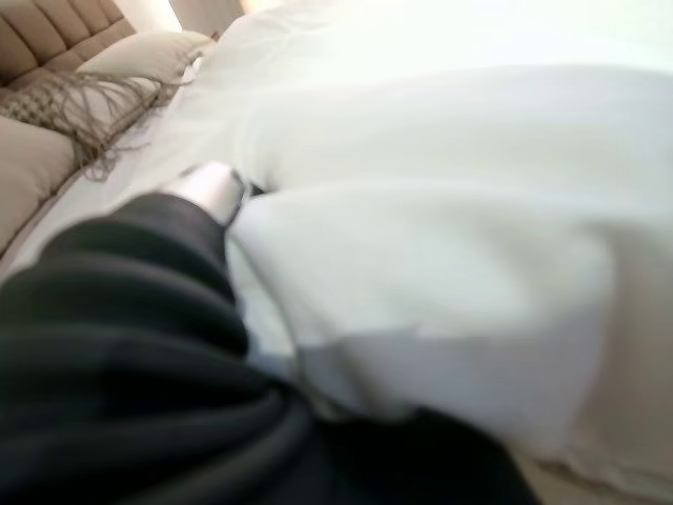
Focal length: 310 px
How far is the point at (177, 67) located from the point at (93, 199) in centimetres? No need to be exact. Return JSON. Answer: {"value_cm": 74}
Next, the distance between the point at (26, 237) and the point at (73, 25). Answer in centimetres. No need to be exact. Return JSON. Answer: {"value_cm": 110}
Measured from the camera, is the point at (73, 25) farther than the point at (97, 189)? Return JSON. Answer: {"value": true}
